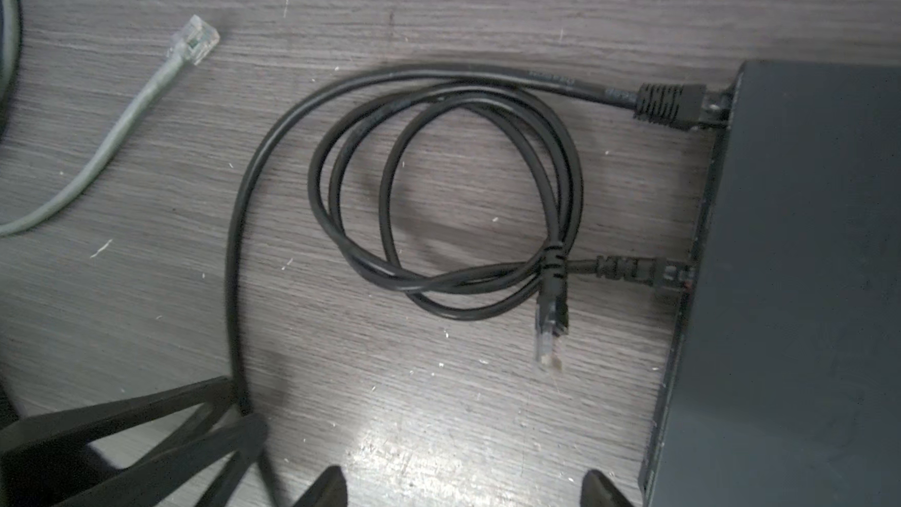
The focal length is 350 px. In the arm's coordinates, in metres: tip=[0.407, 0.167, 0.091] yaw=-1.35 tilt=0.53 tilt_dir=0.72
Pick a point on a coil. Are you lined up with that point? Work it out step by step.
Coil: at (445, 191)
Spot straight below the gripper: (503, 398)
Offset right in the image ≈ -0.027 m
Offset up in the image ≈ 0.093 m
Image right, in the arm's axes = (cos(yaw), sin(yaw)) = (cos(-1.35), sin(-1.35)) = (0.219, -0.976)
Image up, in the arm's axes = (-sin(yaw), cos(yaw)) = (0.976, 0.219)
Move = offset right * image right + offset up * image up = -0.027 * (0.219, -0.976) + 0.093 * (0.976, 0.219) = (0.085, 0.047) m
New position = tip + move = (0.407, 0.167) + (0.085, 0.047) = (0.492, 0.214) m
Distance to move = sqrt(0.085^2 + 0.047^2) = 0.097 m
Lined up (within 0.02 m)? 0.097 >= 0.02, so no
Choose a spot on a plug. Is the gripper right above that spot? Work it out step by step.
Plug: at (549, 325)
Spot straight below the gripper: (503, 398)
Offset right in the image ≈ 0.023 m
Offset up in the image ≈ 0.038 m
Image right, in the arm's axes = (cos(yaw), sin(yaw)) = (cos(-1.35), sin(-1.35)) = (0.219, -0.976)
Image up, in the arm's axes = (-sin(yaw), cos(yaw)) = (0.976, 0.219)
Move = offset right * image right + offset up * image up = 0.023 * (0.219, -0.976) + 0.038 * (0.976, 0.219) = (0.042, -0.014) m
New position = tip + move = (0.407, 0.167) + (0.042, -0.014) = (0.449, 0.153) m
Distance to move = sqrt(0.042^2 + (-0.014)^2) = 0.044 m
Lined up (within 0.02 m)? 0.044 >= 0.02, so no
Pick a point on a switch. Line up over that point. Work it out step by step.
Switch: at (820, 298)
Spot straight below the gripper: (503, 398)
Offset right in the image ≈ 0.111 m
Offset up in the image ≈ 0.047 m
Image right, in the arm's axes = (cos(yaw), sin(yaw)) = (cos(-1.35), sin(-1.35)) = (0.219, -0.976)
Image up, in the arm's axes = (-sin(yaw), cos(yaw)) = (0.976, 0.219)
Move = offset right * image right + offset up * image up = 0.111 * (0.219, -0.976) + 0.047 * (0.976, 0.219) = (0.070, -0.098) m
New position = tip + move = (0.407, 0.167) + (0.070, -0.098) = (0.477, 0.069) m
Distance to move = sqrt(0.070^2 + (-0.098)^2) = 0.120 m
Already lined up (within 0.02 m)? 0.120 >= 0.02, so no
